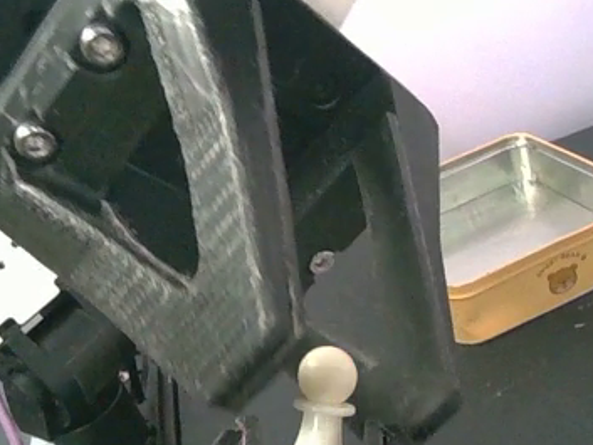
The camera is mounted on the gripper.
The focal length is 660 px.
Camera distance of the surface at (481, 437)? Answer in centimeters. 42.1 cm
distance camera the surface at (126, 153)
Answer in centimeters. 11.9 cm
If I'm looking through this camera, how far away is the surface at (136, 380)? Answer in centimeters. 54.0 cm
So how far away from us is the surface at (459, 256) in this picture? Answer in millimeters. 615 mm
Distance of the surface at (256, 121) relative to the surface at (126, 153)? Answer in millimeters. 37 mm
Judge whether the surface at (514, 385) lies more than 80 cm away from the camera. No
